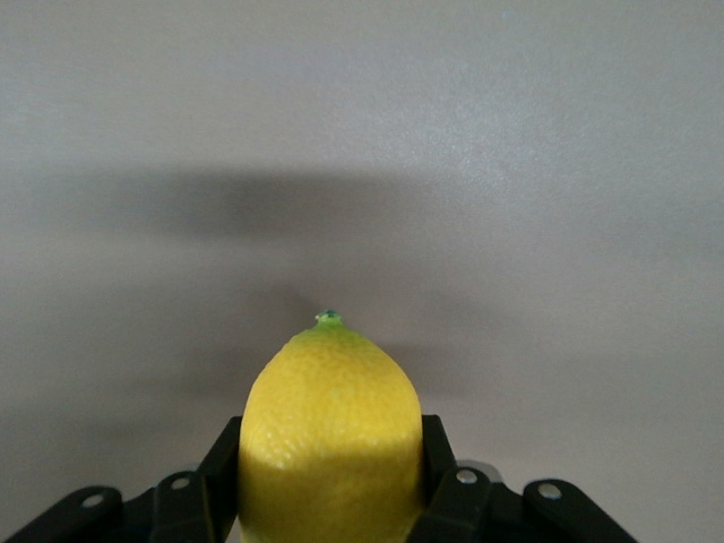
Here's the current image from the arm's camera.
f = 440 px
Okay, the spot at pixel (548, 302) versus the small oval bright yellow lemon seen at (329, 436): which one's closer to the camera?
small oval bright yellow lemon seen at (329, 436)
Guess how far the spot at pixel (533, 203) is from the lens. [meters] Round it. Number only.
0.19
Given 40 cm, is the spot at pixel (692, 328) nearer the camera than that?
yes
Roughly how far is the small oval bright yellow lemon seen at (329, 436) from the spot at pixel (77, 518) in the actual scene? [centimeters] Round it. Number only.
6
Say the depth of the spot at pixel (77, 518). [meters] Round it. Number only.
0.10
